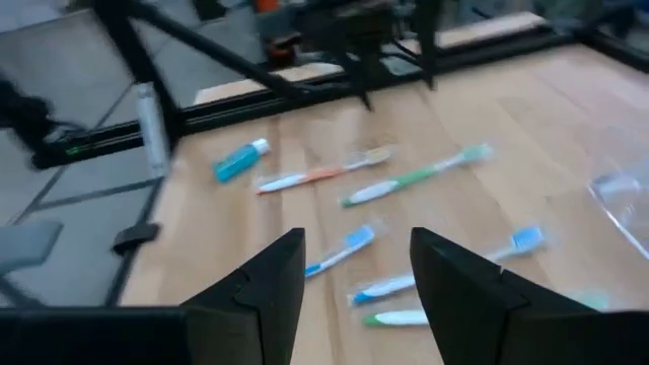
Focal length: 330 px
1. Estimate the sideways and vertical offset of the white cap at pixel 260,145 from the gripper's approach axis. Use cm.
left 11 centimetres, down 6 centimetres
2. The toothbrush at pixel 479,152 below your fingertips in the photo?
no
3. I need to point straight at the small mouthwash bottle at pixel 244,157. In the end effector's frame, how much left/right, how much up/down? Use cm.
left 13 centimetres, down 8 centimetres
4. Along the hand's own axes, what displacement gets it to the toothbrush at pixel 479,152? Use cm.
right 18 centimetres, down 5 centimetres, forward 30 centimetres
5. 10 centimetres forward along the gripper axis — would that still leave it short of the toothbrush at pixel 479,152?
yes
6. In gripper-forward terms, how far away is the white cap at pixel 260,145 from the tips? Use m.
0.38 metres
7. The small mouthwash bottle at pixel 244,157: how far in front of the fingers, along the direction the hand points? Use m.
0.36 metres
